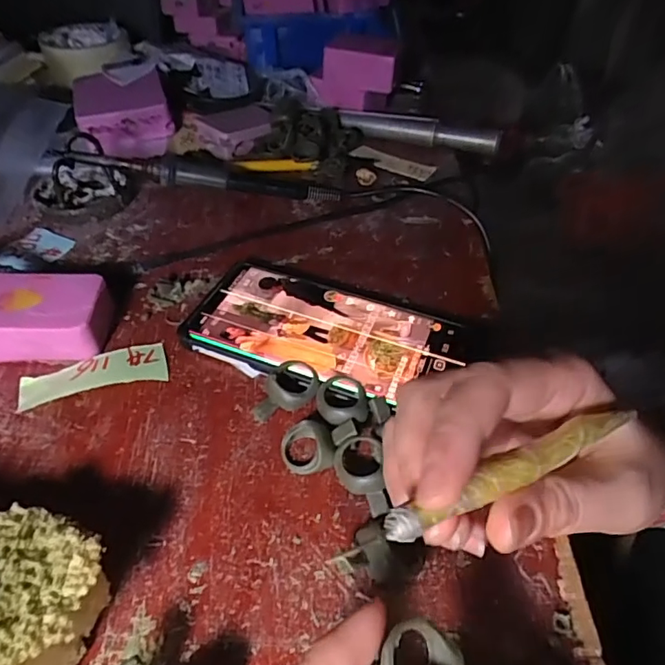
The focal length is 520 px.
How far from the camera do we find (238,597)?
205 millimetres

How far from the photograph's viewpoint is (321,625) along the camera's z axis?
7.85 inches

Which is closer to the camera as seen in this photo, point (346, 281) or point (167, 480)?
point (167, 480)

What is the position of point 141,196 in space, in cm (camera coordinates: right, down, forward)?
(-15.1, -10.8, 40.9)

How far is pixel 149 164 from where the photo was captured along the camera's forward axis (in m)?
0.38

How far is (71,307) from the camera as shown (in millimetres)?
281

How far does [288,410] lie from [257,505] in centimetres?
5.2

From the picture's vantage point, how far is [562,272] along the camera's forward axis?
1560 millimetres

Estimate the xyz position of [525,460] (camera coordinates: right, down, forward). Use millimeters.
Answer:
(59, 39, 158)

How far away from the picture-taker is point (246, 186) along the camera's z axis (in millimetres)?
398

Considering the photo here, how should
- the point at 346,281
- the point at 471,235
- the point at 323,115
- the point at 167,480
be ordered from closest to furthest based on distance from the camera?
the point at 167,480
the point at 346,281
the point at 471,235
the point at 323,115

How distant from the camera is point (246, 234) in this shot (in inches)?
14.99

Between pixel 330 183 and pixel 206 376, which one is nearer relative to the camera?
pixel 206 376

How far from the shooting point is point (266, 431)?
261mm

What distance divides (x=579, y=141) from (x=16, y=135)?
8.169 feet

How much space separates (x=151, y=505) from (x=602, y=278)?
65.33 inches

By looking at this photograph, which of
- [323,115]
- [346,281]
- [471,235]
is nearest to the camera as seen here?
[346,281]

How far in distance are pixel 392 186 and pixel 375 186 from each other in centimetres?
1.4

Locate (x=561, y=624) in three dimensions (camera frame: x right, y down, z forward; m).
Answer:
(0.089, 0.114, 0.201)

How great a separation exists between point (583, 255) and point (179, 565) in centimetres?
165.1

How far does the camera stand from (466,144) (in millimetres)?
480

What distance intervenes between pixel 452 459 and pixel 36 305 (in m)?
0.24
